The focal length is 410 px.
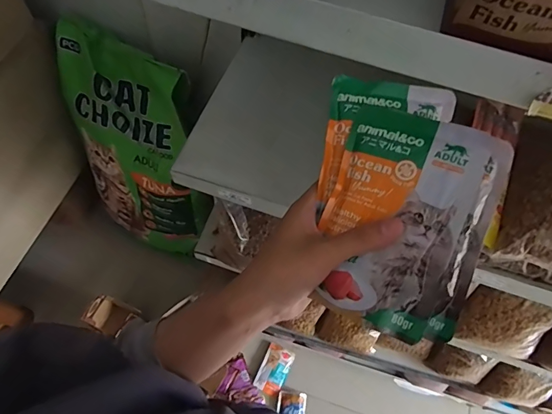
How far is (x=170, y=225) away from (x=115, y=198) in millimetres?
205

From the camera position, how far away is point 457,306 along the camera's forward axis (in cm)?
27.6

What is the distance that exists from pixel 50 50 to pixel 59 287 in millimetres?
868

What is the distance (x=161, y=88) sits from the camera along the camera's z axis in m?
0.93

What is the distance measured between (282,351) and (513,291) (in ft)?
3.14

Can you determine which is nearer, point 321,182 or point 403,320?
point 403,320

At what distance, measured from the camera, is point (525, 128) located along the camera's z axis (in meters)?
0.53

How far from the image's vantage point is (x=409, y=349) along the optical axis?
3.370ft

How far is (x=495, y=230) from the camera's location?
490 mm

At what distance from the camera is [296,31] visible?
1.005 feet

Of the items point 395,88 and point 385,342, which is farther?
point 385,342

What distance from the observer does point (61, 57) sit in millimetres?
1055

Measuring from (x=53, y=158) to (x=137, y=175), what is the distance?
1.024 feet

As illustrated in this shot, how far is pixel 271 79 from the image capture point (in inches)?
24.87

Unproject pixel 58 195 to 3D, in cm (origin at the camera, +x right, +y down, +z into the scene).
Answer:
(-68.3, -3.6, 127.1)

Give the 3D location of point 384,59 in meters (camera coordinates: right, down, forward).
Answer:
(0.082, -0.111, 0.305)

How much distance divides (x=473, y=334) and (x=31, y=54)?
46.19 inches

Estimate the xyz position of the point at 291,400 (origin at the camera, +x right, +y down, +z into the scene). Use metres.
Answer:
(0.048, 0.615, 1.290)

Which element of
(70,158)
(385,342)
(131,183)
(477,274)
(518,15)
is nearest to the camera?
(518,15)

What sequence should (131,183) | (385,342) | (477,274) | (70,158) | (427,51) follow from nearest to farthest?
(427,51)
(477,274)
(385,342)
(131,183)
(70,158)

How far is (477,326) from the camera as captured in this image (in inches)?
28.50

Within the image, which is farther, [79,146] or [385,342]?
[79,146]
